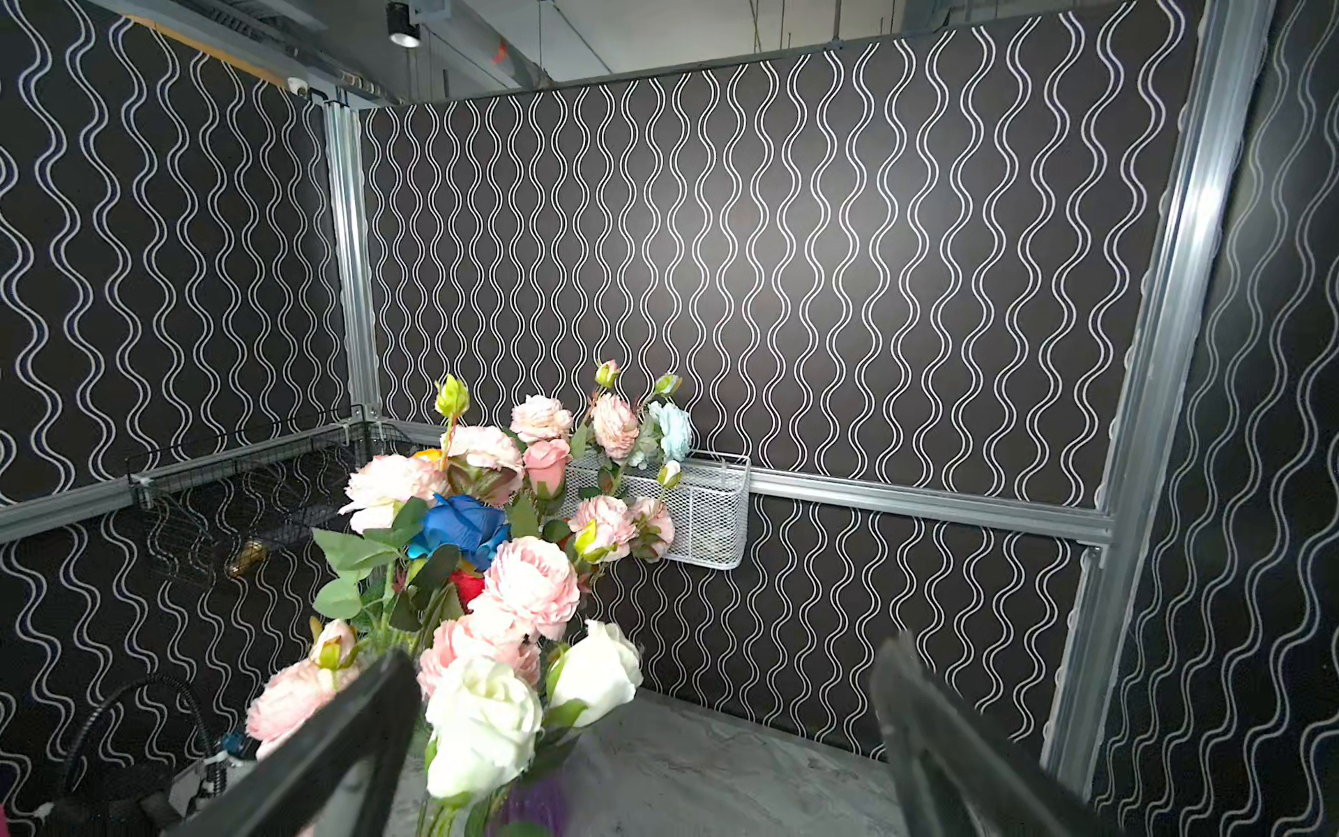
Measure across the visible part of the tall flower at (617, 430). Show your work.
Physical size: about 6.9 cm
Endpoints: (595, 402), (632, 448)
Apparent size = sqrt((632 - 595)^2 + (448 - 402)^2) = 59 px
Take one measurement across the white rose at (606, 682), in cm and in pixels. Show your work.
Physical size: about 4.6 cm
Endpoints: (565, 654), (631, 699)
Apparent size = sqrt((631 - 565)^2 + (699 - 654)^2) = 80 px
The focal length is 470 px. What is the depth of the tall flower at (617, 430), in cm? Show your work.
Depth = focal length * physical size / apparent size = 470 * 6.9 / 59 = 55.0 cm
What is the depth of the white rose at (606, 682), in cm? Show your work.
Depth = focal length * physical size / apparent size = 470 * 4.6 / 80 = 27.0 cm
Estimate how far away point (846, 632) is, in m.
0.720
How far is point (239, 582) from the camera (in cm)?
76.5
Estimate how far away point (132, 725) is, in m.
0.652
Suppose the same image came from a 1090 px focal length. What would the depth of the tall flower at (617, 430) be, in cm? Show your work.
Depth = focal length * physical size / apparent size = 1090 * 6.9 / 59 = 127.5 cm
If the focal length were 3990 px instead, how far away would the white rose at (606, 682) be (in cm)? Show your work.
Depth = focal length * physical size / apparent size = 3990 * 4.6 / 80 = 229.4 cm
